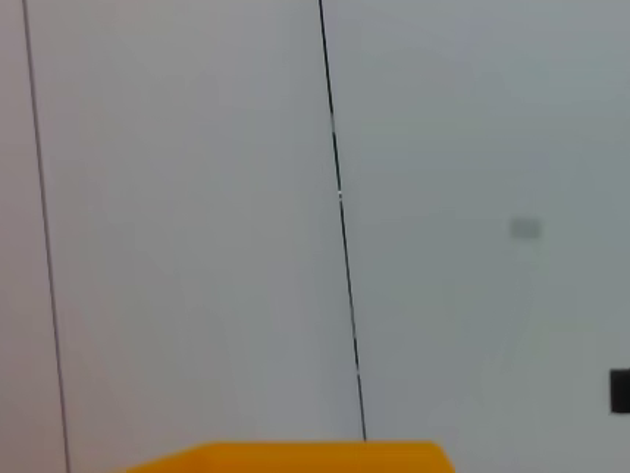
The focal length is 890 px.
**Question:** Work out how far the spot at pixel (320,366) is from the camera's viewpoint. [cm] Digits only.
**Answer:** 88.6

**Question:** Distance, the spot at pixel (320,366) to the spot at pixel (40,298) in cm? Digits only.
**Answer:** 35.0

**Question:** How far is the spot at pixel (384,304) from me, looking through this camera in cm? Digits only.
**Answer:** 92.7

